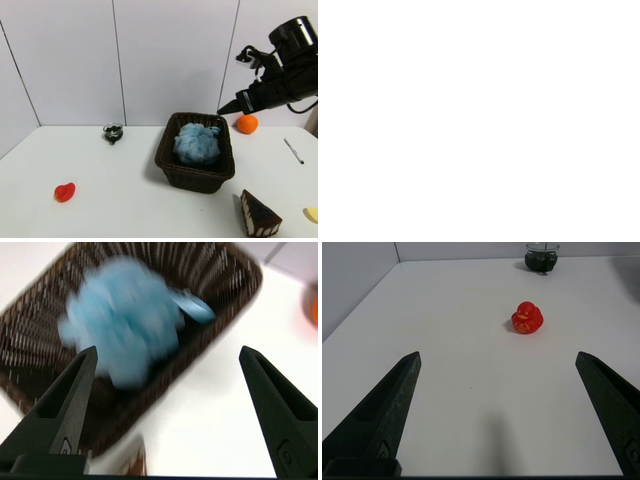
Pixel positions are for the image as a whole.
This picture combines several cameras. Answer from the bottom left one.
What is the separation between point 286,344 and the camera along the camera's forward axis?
1.167 feet

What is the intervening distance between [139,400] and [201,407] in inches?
5.27

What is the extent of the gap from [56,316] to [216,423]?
29.3 centimetres

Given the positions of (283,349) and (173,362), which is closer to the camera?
(173,362)

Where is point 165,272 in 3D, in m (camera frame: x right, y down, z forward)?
(0.011, -0.151, 0.371)

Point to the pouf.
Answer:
(124,324)

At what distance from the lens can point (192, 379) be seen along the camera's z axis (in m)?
0.34

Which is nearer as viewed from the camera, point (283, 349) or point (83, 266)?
point (83, 266)

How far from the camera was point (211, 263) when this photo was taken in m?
0.31

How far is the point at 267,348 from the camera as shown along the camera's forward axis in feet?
1.16

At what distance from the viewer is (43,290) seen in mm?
282

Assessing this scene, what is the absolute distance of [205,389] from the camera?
0.34 metres

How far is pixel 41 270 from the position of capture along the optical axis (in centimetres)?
38.0

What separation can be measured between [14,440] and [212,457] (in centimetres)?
30.9

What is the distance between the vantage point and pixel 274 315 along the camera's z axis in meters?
0.36

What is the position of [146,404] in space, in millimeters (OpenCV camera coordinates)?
(-14, 47, 233)

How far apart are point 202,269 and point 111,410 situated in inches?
9.89

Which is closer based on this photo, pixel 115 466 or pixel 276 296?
pixel 115 466

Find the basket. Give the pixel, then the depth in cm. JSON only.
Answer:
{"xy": [17, 341], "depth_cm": 28.7}
